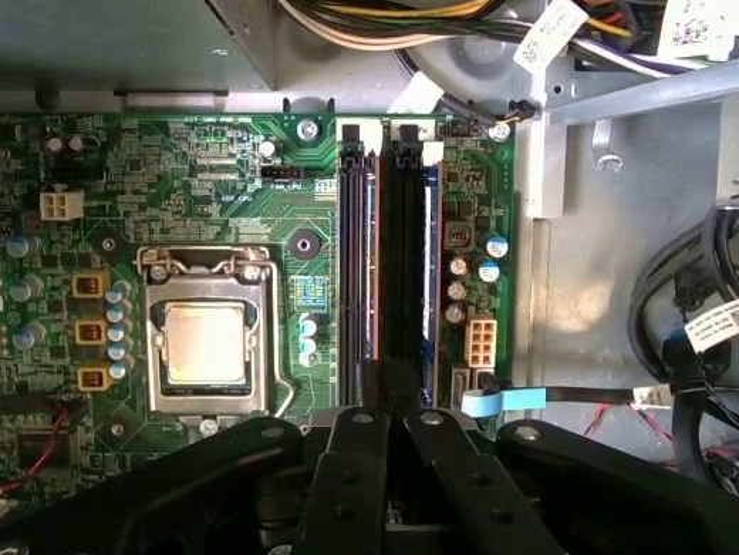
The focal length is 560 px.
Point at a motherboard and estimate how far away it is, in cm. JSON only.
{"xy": [157, 276], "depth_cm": 21.5}
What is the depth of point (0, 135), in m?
0.208
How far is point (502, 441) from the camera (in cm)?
11.2
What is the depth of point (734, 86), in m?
0.114
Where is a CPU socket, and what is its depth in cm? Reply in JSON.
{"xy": [209, 295], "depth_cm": 21.3}
